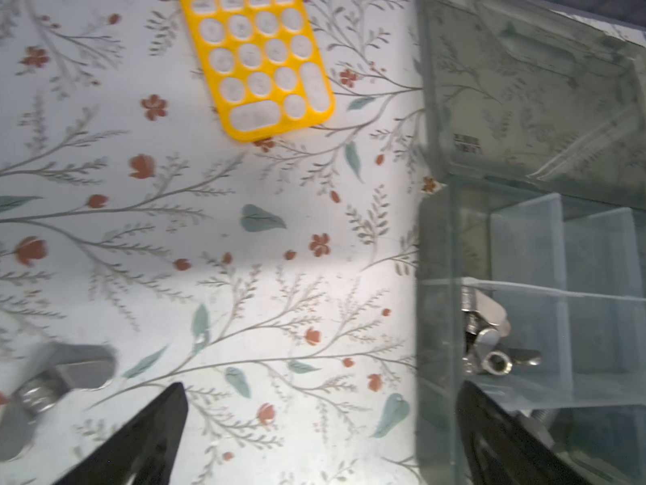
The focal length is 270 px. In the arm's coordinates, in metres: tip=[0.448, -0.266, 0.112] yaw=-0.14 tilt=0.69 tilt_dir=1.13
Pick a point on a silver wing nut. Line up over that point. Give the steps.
Silver wing nut: pixel (54, 378)
Going straight down, the gripper lands at: (284, 351)
Error right in the image ≈ -0.120 m
Error up in the image ≈ -0.006 m
Image right, in the arm's axes = (cos(yaw), sin(yaw)) = (cos(-0.14), sin(-0.14)) = (0.990, -0.140)
Image up, in the arm's axes = (-sin(yaw), cos(yaw)) = (0.140, 0.990)
Move = error right * image right + error up * image up = -0.120 * (0.990, -0.140) + (-0.006) * (0.140, 0.990) = (-0.120, 0.011) m
Goal = tip + move = (0.448, -0.266) + (-0.120, 0.011) = (0.328, -0.255) m
Distance to move = sqrt((-0.120)^2 + 0.011^2) = 0.121 m
Lined up before the move (within 0.02 m)? 0.121 >= 0.02, so no
